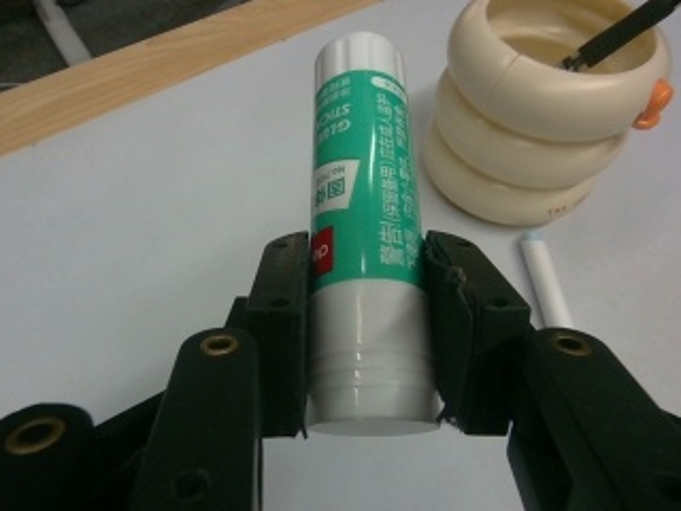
Of the surface at (539, 273) and the surface at (37, 75), the one farther from the camera is the surface at (37, 75).
In this photo, of the surface at (69, 322) and the surface at (133, 90), the more distant one is the surface at (133, 90).
The distance between the camera and the surface at (47, 320) comes out to 230 mm.
The depth of the surface at (494, 337) is 74 mm.
The distance between the camera and the surface at (571, 354) comes out to 70 mm.
The Euclidean distance from the surface at (47, 320) to the surface at (539, 273) measures 257 mm.
